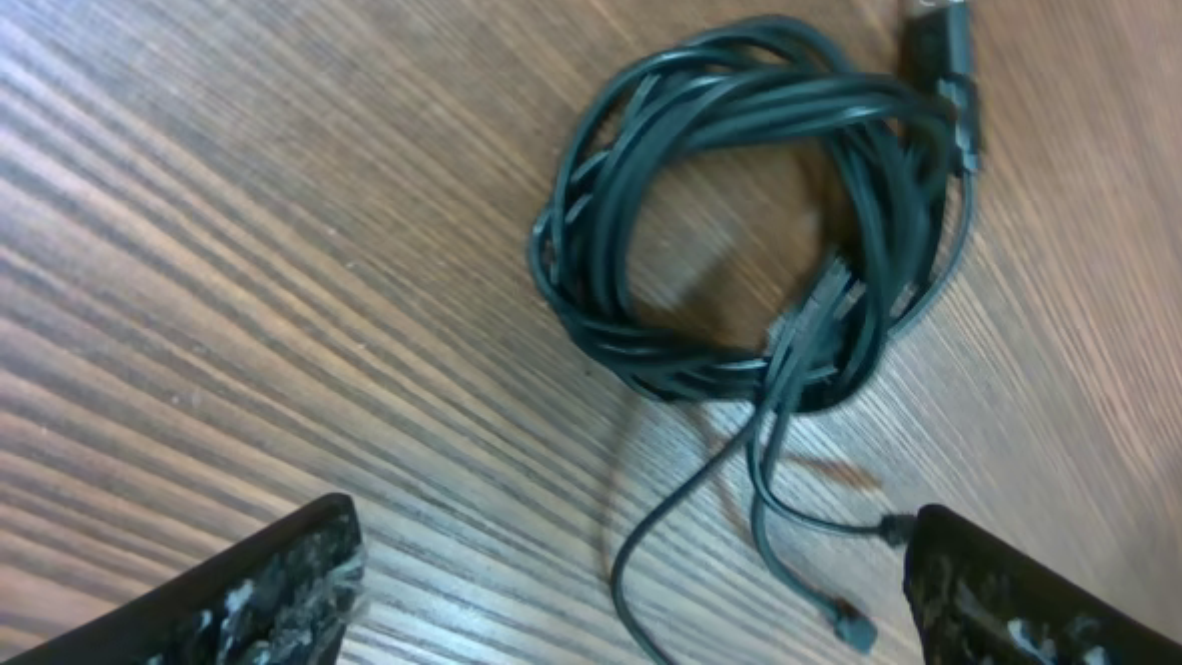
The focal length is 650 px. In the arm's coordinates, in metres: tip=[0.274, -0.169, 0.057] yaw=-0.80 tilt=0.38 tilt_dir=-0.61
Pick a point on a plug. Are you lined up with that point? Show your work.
Plug: pixel (936, 61)
Spot straight below the gripper: (533, 344)
Error right in the picture ~ 0.096 m
Error up in the picture ~ 0.064 m
Picture right, in the arm's axes = (cos(yaw), sin(yaw)) = (cos(-0.80), sin(-0.80)) = (0.697, -0.717)
Picture up, in the arm's axes = (-sin(yaw), cos(yaw)) = (0.717, 0.697)
Move = error right * picture right + error up * picture up = 0.096 * (0.697, -0.717) + 0.064 * (0.717, 0.697) = (0.113, -0.024) m
Goal = tip + move = (0.274, -0.169) + (0.113, -0.024) = (0.387, -0.193) m
Length of the move = sqrt(0.113**2 + (-0.024)**2) = 0.116 m
Lined up (within 0.02 m)? 0.116 >= 0.02, so no
